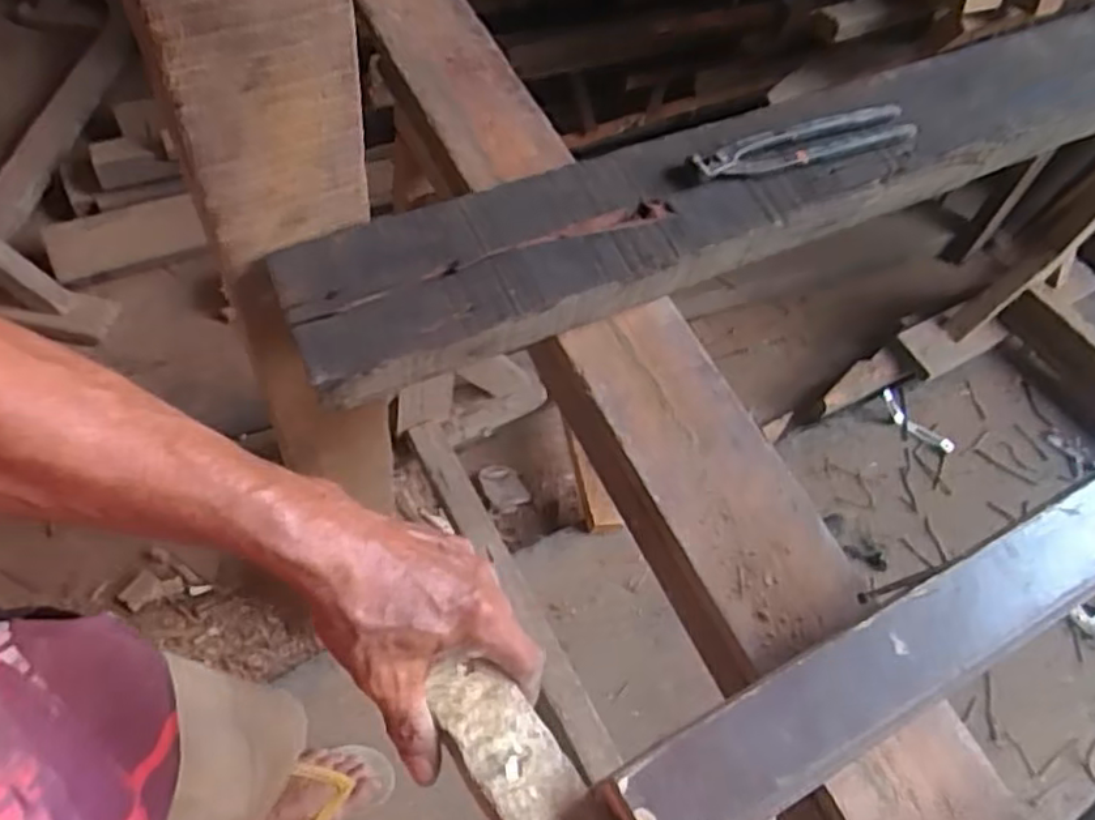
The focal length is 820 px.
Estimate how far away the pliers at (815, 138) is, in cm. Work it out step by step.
Edge pixels: (700, 177), (911, 124)
True size across the view ≈ 19.1 cm
Size in the image = √((911 - 700)² + (177 - 124)²) = 218 px
Depth = focal length · true size / size in the image = 820 · 19.1 / 218 = 71.8 cm
